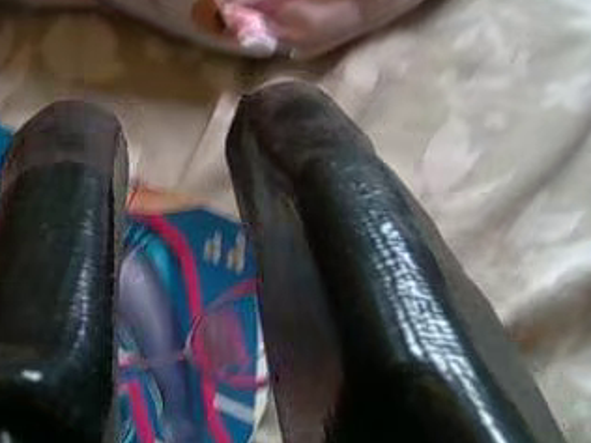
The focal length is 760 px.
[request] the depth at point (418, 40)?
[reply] Around 42.2 cm
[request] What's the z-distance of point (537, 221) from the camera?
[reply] Around 37.2 cm
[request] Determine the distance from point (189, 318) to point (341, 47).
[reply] Around 18.0 cm
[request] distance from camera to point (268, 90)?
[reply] Around 9.5 cm
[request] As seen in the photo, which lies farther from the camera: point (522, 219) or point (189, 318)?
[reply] Point (522, 219)
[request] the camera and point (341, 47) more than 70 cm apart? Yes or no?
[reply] No
